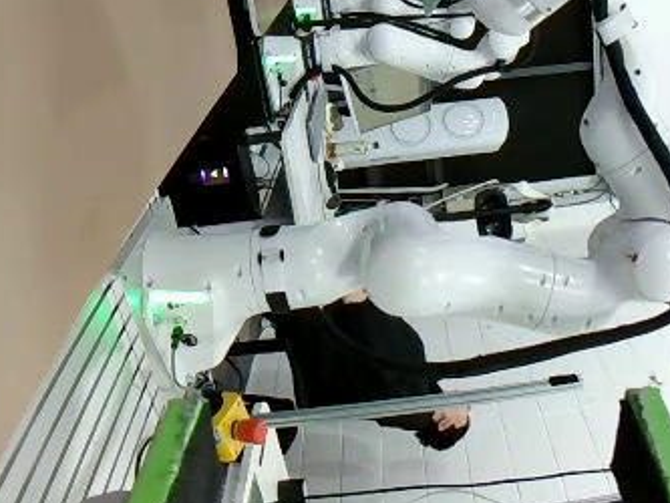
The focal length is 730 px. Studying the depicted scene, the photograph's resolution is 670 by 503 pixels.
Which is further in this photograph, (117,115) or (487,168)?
(487,168)

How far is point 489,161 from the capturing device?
517.9 cm

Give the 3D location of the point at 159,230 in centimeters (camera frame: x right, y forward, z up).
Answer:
(-23.9, 97.5, 2.7)

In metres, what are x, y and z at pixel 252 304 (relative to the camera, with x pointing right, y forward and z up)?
(-0.108, 0.945, -0.070)

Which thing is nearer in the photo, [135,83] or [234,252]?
[135,83]

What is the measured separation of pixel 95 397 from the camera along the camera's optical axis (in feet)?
2.514

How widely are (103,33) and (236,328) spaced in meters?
0.518

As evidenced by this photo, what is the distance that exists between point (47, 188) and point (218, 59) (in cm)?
49.5

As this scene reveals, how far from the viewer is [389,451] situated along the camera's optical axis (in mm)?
3428

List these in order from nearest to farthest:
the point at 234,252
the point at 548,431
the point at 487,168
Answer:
the point at 234,252, the point at 548,431, the point at 487,168

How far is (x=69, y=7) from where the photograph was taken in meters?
0.473

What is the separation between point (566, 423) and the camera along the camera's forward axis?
3.349 metres

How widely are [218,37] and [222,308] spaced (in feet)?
1.131

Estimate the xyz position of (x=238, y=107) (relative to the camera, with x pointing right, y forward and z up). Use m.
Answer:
(-0.271, 1.974, 0.392)

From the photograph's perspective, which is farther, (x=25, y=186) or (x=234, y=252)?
(x=234, y=252)

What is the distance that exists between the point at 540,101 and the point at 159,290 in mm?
4494

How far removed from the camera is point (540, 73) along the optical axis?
482.6 cm

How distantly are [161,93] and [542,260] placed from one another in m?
0.506

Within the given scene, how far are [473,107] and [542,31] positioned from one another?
0.717 m

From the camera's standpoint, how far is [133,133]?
0.585 m

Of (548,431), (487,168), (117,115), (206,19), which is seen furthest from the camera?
(487,168)

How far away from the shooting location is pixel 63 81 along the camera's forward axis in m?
0.463

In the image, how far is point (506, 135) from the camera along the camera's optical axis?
485.8cm
